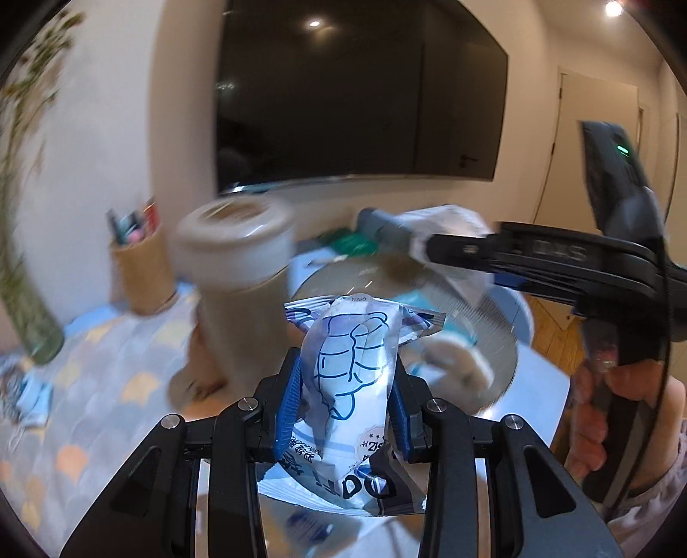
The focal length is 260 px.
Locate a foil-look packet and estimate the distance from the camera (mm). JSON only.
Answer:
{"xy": [350, 378], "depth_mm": 94}

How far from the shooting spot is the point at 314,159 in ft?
1.24

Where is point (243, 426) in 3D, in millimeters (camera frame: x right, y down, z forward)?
(-29, 42, 68)

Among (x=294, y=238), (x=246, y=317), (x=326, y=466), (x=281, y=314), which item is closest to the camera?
(x=326, y=466)

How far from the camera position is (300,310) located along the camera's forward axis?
144 mm

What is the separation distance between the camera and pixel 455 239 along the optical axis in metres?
0.14

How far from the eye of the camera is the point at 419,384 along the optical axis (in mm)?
92

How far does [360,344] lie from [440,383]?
144 mm

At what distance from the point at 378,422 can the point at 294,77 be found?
0.40 metres

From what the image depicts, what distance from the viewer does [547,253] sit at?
0.08m

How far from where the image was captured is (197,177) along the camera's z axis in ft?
1.19

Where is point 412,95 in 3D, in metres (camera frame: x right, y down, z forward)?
(0.147, -0.392, 0.417)

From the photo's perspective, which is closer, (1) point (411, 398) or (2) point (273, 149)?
(1) point (411, 398)

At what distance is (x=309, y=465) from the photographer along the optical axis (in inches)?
3.19

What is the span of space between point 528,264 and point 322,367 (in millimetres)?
95

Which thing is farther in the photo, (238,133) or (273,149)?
(273,149)

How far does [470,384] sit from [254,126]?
1.297 feet

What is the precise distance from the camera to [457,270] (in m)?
0.15
